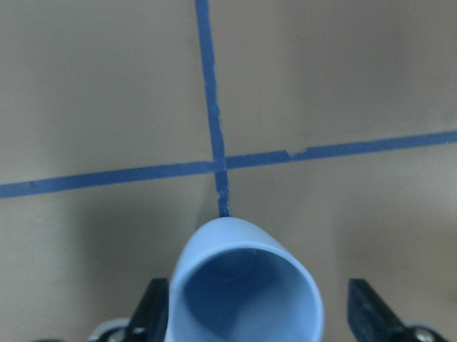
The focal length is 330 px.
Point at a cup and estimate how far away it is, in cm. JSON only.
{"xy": [240, 288], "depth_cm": 25.5}
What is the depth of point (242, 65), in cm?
25.1
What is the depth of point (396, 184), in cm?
28.0
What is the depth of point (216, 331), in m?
0.21
